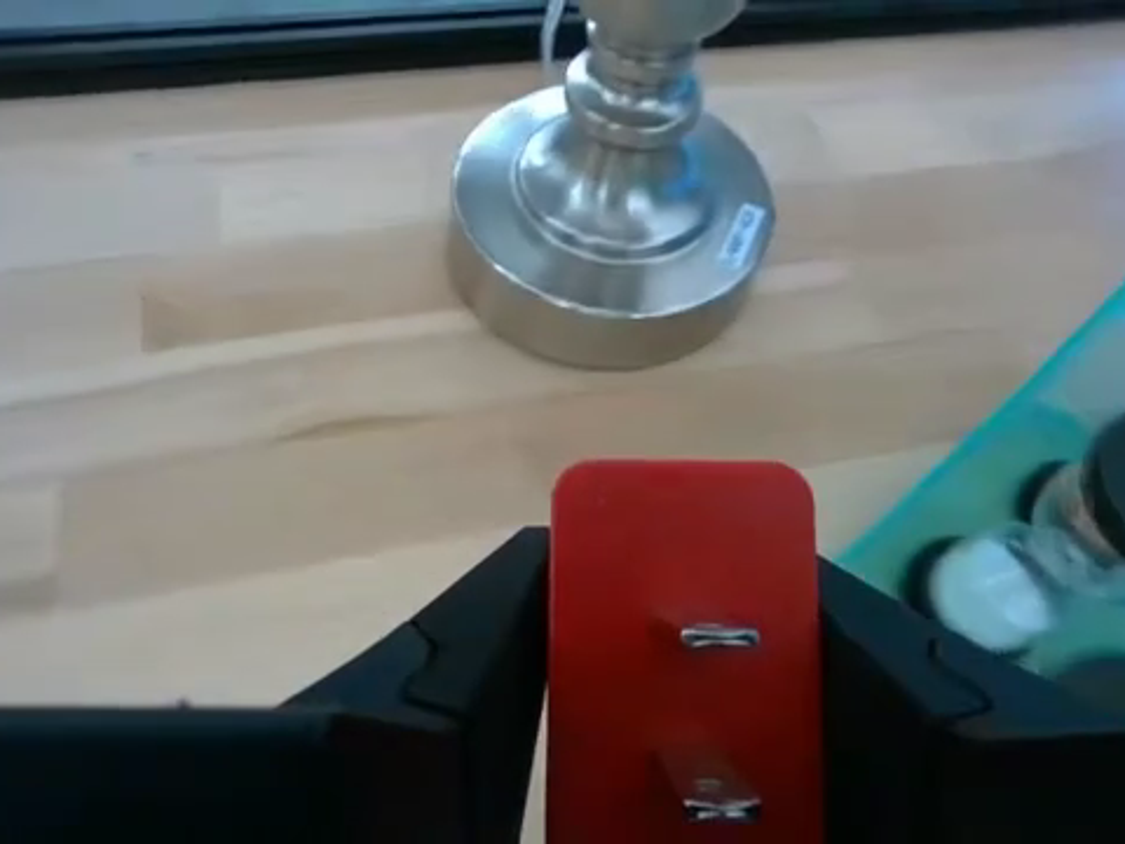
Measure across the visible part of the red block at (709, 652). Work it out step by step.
Physical size ≈ 2.8 cm
Opposite edges: (549, 652), (819, 652)
Apparent size = 819 - 549 = 270 px
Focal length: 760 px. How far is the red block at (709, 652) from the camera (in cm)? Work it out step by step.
Distance = focal length * physical size / apparent size = 760 * 2.8 / 270 = 7.9 cm
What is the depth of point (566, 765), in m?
0.078
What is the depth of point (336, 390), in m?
0.278
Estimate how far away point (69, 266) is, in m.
0.291
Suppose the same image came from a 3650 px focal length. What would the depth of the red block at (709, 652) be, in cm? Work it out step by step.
Distance = focal length * physical size / apparent size = 3650 * 2.8 / 270 = 37.9 cm
